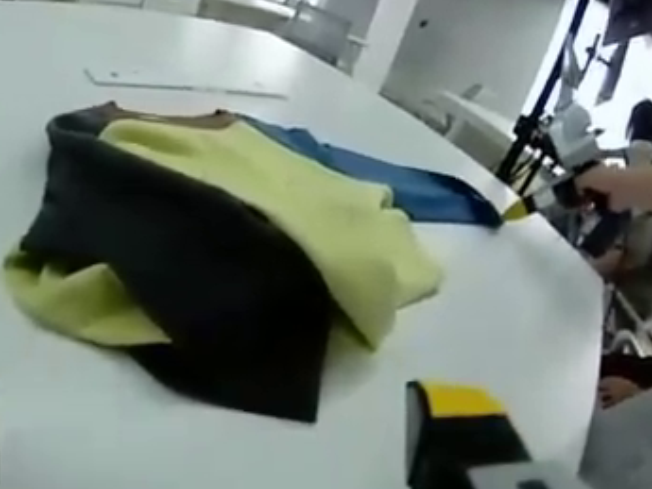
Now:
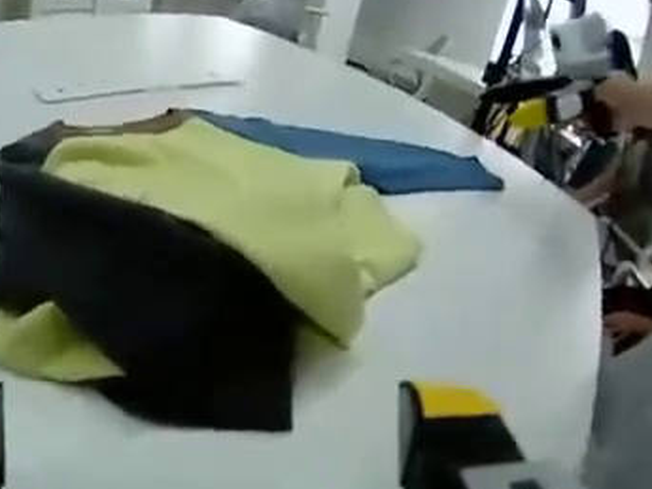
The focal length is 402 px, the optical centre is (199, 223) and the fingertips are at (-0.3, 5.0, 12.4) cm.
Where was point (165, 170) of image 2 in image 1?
[215, 163]
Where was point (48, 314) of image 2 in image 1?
[98, 275]
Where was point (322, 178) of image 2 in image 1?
[361, 194]
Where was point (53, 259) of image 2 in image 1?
[110, 225]
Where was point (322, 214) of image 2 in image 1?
[369, 222]
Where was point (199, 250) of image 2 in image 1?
[260, 235]
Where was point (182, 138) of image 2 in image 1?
[230, 138]
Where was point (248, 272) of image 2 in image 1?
[303, 264]
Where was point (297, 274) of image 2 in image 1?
[345, 273]
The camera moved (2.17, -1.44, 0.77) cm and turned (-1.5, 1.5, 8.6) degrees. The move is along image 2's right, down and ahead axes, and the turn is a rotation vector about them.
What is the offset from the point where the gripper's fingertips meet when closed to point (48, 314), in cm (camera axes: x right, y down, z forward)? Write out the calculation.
Same point in image 1: (98, 275)
Lens distortion: too large to triangulate
Estimated depth ≈ 16.7 cm
Right of the camera ≈ -6.7 cm
Down from the camera ≈ 4.1 cm
Offset = (right, down, depth) − fingertips = (-6.7, 4.1, 16.7) − (-0.3, 5.0, 12.4) = (-6.4, -0.9, 4.3) cm
Is that point where the fingertips would close? no
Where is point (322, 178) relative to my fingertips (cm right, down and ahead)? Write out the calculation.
Same point in image 1: (361, 194)
Lens distortion: too large to triangulate
Estimated depth ≈ 29.0 cm
Right of the camera ≈ 9.2 cm
Down from the camera ≈ -3.4 cm
Offset = (right, down, depth) − fingertips = (9.2, -3.4, 29.0) − (-0.3, 5.0, 12.4) = (9.5, -8.4, 16.6) cm
Is that point where the fingertips would close? no
